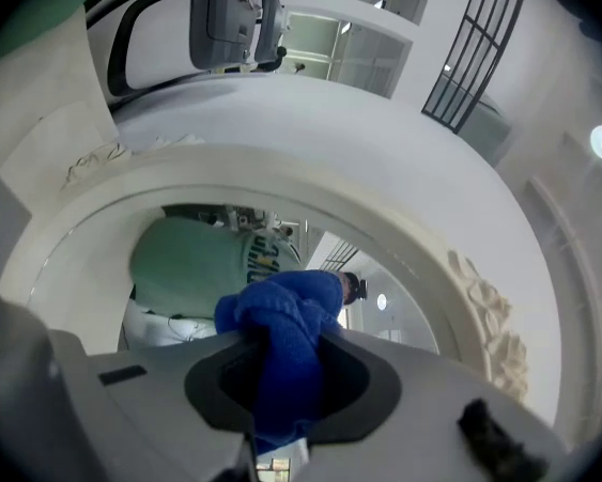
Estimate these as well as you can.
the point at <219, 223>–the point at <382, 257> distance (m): 0.803
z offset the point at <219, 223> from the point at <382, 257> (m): 0.607
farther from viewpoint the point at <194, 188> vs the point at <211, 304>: point at <211, 304>
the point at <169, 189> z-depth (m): 0.164
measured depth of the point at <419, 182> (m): 0.275
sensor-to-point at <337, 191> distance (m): 0.153
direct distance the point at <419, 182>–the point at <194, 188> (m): 0.386
